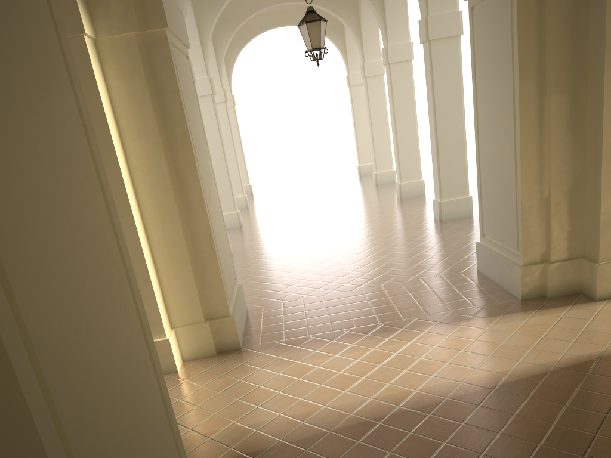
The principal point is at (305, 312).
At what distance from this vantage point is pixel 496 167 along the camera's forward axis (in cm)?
663

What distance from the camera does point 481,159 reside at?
7.06 meters

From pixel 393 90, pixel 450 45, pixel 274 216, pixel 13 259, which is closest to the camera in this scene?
pixel 13 259

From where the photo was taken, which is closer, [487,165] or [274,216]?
[487,165]

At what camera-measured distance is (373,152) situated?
1825 centimetres

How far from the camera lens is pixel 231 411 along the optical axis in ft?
16.4

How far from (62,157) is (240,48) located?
20582 mm

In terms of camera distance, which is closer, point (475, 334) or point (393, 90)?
point (475, 334)

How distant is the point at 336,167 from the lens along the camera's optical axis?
1095 inches

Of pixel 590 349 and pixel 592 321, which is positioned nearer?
pixel 590 349

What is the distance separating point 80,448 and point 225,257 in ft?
16.4

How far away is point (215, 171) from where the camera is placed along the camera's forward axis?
14.5 meters

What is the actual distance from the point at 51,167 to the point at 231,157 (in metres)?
16.7

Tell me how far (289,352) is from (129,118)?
10.0ft

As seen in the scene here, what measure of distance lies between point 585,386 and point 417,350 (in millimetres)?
1664

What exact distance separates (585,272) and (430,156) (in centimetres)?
2052

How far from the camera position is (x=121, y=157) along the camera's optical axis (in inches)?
214

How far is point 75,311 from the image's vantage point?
6.96ft

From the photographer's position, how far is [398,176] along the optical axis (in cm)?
1493

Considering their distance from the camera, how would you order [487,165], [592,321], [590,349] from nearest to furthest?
[590,349]
[592,321]
[487,165]

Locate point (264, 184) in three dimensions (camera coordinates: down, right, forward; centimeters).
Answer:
(-627, -203, 2563)

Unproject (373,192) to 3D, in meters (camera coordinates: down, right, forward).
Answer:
(-3.88, 2.22, 16.98)

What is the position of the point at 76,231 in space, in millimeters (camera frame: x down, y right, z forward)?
(-353, -994, 2271)
